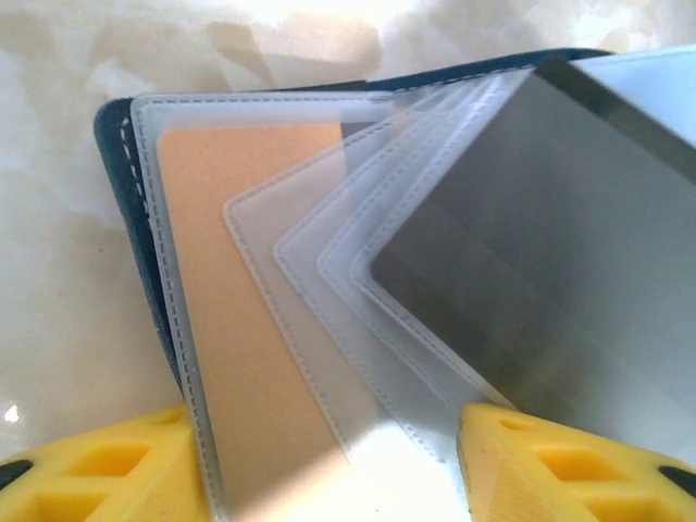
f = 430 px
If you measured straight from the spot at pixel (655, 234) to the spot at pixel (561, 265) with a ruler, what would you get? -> 17 mm.
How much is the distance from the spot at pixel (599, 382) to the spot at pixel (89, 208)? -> 105 mm.
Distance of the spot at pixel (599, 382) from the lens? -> 83 mm.
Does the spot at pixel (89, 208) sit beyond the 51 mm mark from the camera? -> Yes.
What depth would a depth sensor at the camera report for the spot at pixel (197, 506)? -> 76 mm.
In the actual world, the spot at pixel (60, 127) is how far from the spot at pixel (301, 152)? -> 44 mm.
